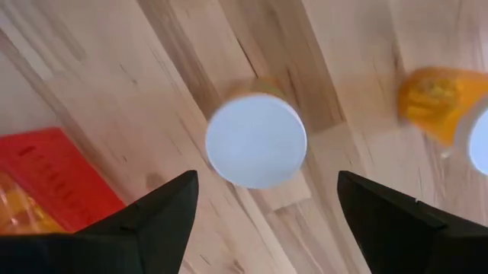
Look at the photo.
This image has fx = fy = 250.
[request] What distance is the white cap at (256,135) from the robot's fingertips? In centimetres, please. Digits only.
[reply] 2.1
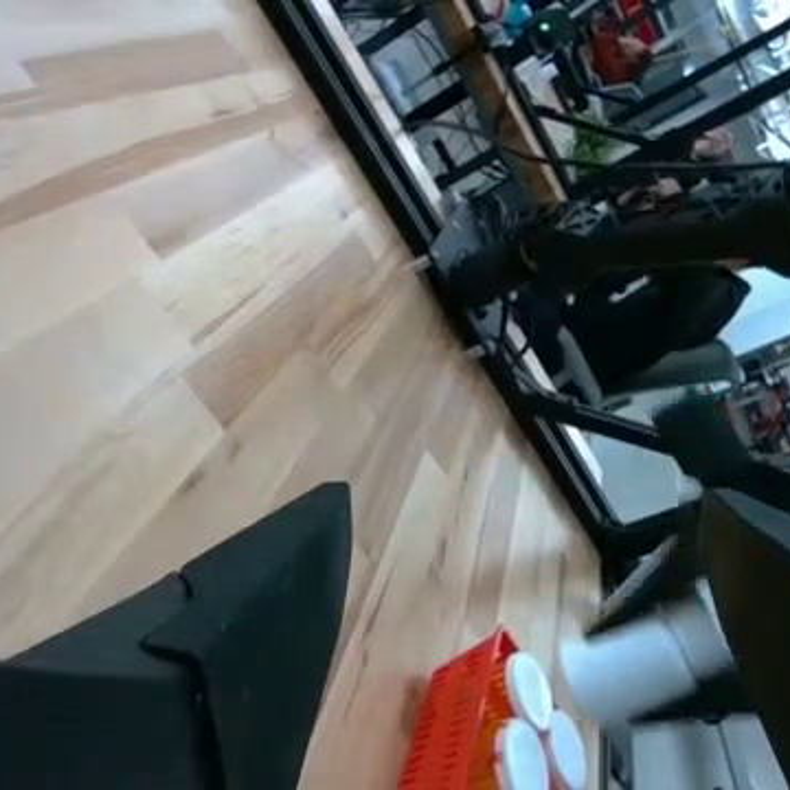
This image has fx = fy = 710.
[request] What distance is the basket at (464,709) from the robot's fingertips? In centimetres, please. Digits only.
[reply] 33.3
